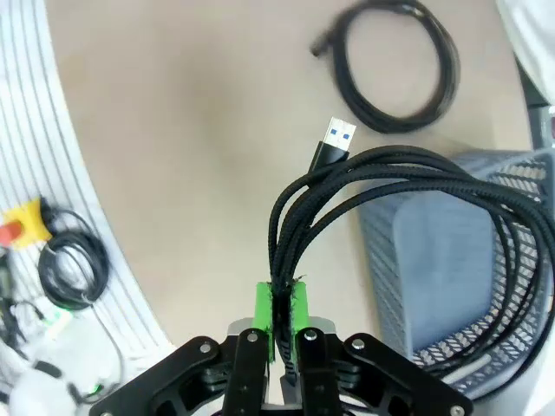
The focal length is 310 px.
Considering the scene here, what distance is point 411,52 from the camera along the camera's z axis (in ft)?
1.039

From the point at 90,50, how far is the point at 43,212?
0.301 m

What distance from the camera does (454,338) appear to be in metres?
0.412

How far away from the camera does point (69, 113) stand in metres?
0.298

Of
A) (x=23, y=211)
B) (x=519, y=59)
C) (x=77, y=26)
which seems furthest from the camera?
(x=23, y=211)

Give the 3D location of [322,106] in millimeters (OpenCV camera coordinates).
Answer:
(49, -118, 326)

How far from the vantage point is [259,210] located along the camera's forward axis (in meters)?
0.348

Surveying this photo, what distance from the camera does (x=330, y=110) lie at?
328 mm

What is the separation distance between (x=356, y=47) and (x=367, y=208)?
0.598ft

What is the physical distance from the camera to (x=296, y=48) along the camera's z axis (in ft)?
1.009

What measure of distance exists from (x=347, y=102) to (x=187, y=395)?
31.5cm

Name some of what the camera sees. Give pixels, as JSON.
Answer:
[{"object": "coiled black braided USB cable", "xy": [399, 164]}]

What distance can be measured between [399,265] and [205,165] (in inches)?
8.65

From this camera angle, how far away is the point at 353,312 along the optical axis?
0.395 metres

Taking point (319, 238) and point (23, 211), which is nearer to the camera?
point (319, 238)

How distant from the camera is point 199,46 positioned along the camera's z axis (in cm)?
29.8

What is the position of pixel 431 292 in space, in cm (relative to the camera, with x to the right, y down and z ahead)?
(21.9, 11.1, 39.9)

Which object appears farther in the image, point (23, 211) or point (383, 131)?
point (23, 211)
